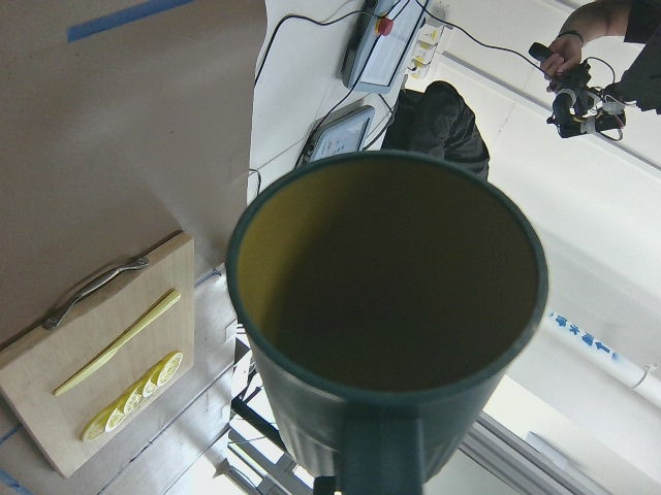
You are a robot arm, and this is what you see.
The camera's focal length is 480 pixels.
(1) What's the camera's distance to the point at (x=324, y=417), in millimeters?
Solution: 105 mm
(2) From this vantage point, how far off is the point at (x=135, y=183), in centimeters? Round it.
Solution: 46 cm
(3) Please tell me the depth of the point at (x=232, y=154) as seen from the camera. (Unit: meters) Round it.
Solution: 0.56 m
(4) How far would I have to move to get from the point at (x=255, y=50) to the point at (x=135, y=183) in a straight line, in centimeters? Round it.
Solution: 18 cm
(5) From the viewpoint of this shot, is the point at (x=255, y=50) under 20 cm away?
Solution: No
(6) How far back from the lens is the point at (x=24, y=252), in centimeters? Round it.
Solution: 39 cm
